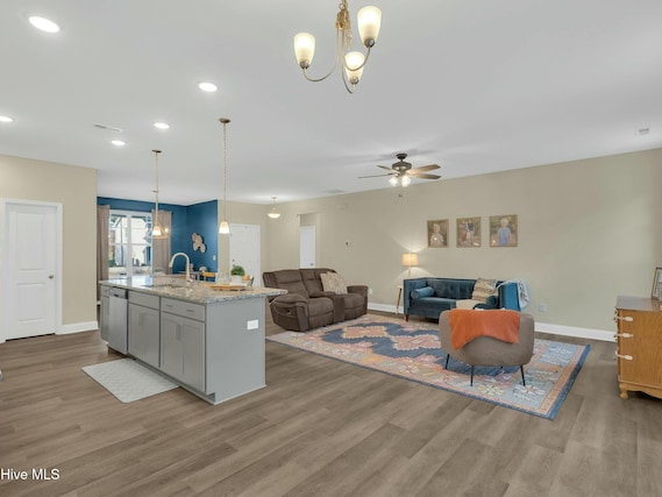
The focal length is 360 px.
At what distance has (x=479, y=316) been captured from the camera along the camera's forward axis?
346 cm

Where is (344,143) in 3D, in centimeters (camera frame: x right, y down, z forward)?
(18, -136, 468)

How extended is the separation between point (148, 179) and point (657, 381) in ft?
25.5

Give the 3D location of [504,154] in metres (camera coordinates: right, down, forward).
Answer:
(2.46, -1.34, 5.15)

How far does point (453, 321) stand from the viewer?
3550 millimetres

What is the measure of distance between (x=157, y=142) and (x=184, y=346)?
279cm

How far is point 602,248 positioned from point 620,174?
1.07m

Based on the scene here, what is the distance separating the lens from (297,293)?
20.8 feet

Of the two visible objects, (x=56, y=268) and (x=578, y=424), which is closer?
(x=578, y=424)

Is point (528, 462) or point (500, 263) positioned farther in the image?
point (500, 263)

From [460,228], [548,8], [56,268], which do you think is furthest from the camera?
[460,228]

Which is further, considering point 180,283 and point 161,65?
point 180,283

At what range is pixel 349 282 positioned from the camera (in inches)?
332

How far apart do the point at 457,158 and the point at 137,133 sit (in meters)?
4.34

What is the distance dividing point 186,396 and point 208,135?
292 cm

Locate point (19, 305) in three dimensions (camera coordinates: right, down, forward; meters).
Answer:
(-4.57, 0.84, 5.21)

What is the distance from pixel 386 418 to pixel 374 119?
2.87m

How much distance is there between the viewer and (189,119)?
3.80 m

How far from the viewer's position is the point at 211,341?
3018 millimetres

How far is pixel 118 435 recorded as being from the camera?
2.53m

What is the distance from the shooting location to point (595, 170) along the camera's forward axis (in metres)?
5.30

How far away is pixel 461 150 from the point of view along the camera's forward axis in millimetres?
4993

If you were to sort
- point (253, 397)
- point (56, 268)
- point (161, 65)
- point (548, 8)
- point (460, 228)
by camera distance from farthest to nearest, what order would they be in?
point (460, 228) > point (56, 268) > point (253, 397) > point (161, 65) > point (548, 8)
